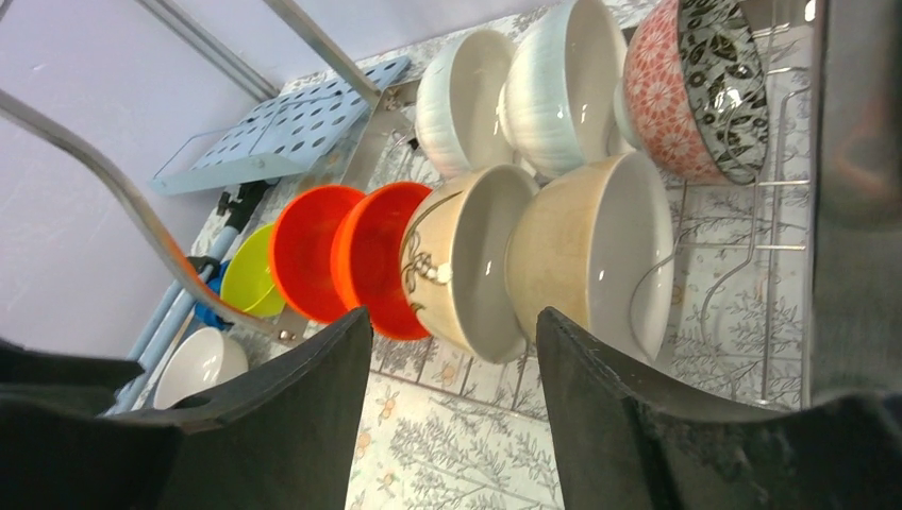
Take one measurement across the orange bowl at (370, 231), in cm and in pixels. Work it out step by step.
Physical span ≈ 9.6 cm
Opposite edges: (379, 331), (382, 187)
Apparent span = √((382 − 379)² + (331 − 187)²) = 144 px
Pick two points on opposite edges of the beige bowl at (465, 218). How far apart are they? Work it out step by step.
Physical span ≈ 9.2 cm
Opposite edges: (460, 347), (473, 172)
Apparent span = √((473 − 460)² + (347 − 172)²) = 175 px
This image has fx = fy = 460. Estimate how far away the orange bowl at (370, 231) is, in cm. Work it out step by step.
Distance from the camera = focal length × physical span ÷ apparent span = 460 × 9.6 ÷ 144 = 30.7 cm
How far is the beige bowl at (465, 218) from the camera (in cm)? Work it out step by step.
Distance from the camera = focal length × physical span ÷ apparent span = 460 × 9.2 ÷ 175 = 24.2 cm
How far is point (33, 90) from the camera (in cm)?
63.1
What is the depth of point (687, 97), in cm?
21.4
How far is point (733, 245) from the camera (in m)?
0.29
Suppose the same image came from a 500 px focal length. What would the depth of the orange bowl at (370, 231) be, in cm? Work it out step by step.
Distance from the camera = focal length × physical span ÷ apparent span = 500 × 9.6 ÷ 144 = 33.3 cm
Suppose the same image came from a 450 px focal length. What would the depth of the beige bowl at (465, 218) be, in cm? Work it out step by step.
Distance from the camera = focal length × physical span ÷ apparent span = 450 × 9.2 ÷ 175 = 23.7 cm
